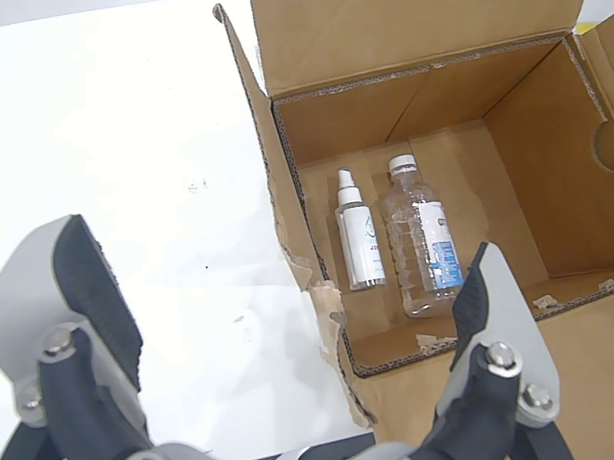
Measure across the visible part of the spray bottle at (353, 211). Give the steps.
True size ~ 13.7 cm
Edge pixels: (345, 169), (368, 286)
Size in pixels = sqrt((368 - 345)**2 + (286 - 169)**2) = 119 px
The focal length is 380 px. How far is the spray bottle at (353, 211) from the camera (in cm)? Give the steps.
Distance = focal length * true size / size in pixels = 380 * 13.7 / 119 = 43.7 cm
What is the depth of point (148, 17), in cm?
51.0
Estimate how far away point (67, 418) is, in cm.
6.9
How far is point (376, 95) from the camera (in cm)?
35.6
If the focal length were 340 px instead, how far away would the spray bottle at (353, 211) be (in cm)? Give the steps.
Distance = focal length * true size / size in pixels = 340 * 13.7 / 119 = 39.1 cm
